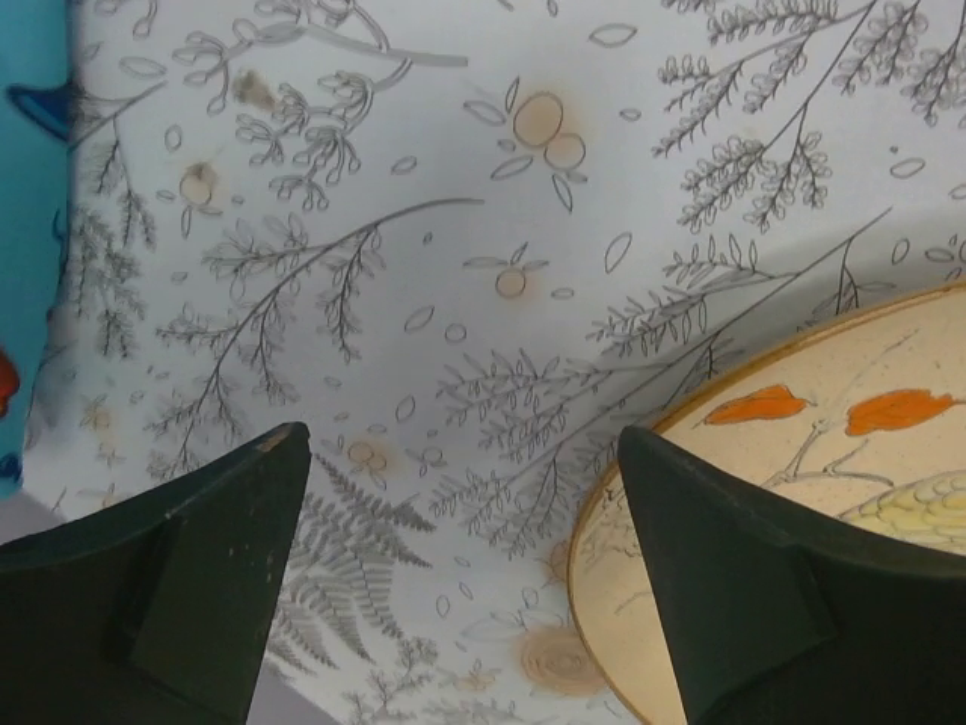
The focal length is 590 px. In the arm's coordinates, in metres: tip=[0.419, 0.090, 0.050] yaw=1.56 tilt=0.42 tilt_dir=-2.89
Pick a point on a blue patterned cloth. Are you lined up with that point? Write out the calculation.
Blue patterned cloth: at (35, 59)
Going straight down, the gripper lands at: (480, 377)
Offset right in the picture ≈ -0.103 m
Offset up in the picture ≈ 0.085 m
Picture right, in the arm's axes = (cos(yaw), sin(yaw)) = (cos(1.56), sin(1.56)) = (0.011, 1.000)
Picture up, in the arm's axes = (-sin(yaw), cos(yaw)) = (-1.000, 0.011)
Move = offset right × picture right + offset up × picture up = -0.103 × (0.011, 1.000) + 0.085 × (-1.000, 0.011) = (-0.086, -0.102) m
New position = tip + move = (0.419, 0.090) + (-0.086, -0.102) = (0.333, -0.012) m
Distance to move = √((-0.086)² + (-0.102)²) = 0.133 m
Lined up (within 0.02 m)? 0.133 ≥ 0.02, so no
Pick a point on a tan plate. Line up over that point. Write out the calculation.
Tan plate: at (847, 419)
Going straight down, the gripper lands at: (480, 377)
Offset right in the picture ≈ 0.102 m
Offset up in the picture ≈ -0.001 m
Picture right, in the arm's axes = (cos(yaw), sin(yaw)) = (cos(1.56), sin(1.56)) = (0.011, 1.000)
Picture up, in the arm's axes = (-sin(yaw), cos(yaw)) = (-1.000, 0.011)
Move = offset right × picture right + offset up × picture up = 0.102 × (0.011, 1.000) + (-0.001) × (-1.000, 0.011) = (0.002, 0.102) m
New position = tip + move = (0.419, 0.090) + (0.002, 0.102) = (0.421, 0.192) m
Distance to move = √(0.002² + 0.102²) = 0.102 m
Lined up already (within 0.02 m)? 0.102 ≥ 0.02, so no
